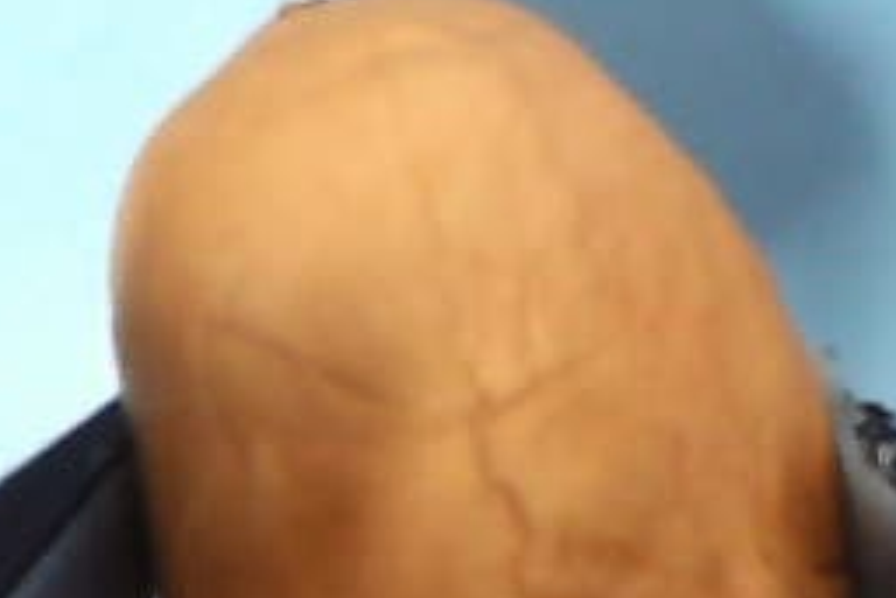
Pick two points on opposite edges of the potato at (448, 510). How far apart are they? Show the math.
Actual size: about 4.9 cm
Edge pixels: (159, 554), (834, 453)
Size in pixels = sqrt((834 - 159)^2 + (554 - 453)^2) = 683 px
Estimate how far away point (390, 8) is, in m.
0.114
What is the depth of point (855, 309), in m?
0.153
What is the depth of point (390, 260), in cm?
10.0
